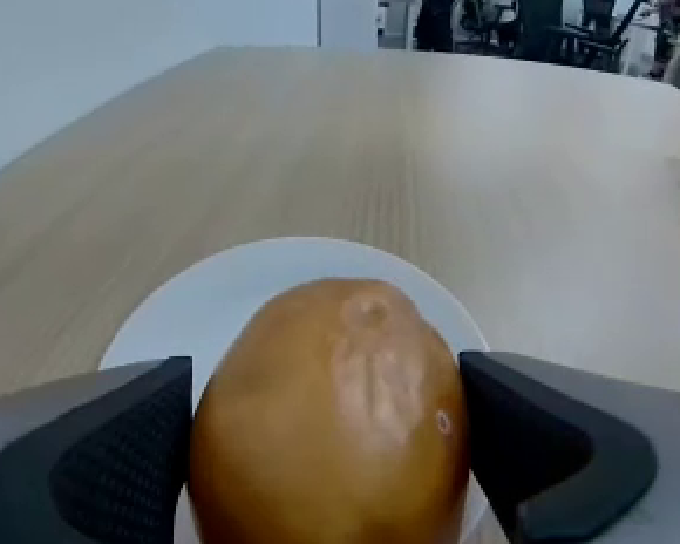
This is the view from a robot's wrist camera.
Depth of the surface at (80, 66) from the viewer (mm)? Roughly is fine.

About 312 millimeters.

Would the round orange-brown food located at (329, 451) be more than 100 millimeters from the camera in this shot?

No

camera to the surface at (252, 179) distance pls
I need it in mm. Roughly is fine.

Estimated at 238 millimeters.

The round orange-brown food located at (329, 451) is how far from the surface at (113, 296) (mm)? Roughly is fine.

About 135 millimeters apart.

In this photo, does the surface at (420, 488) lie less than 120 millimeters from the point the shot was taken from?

Yes

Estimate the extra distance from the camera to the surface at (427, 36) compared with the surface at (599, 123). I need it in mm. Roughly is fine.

Just about 1944 millimeters.

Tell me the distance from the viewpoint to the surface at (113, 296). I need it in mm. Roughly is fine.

161 millimeters, roughly.

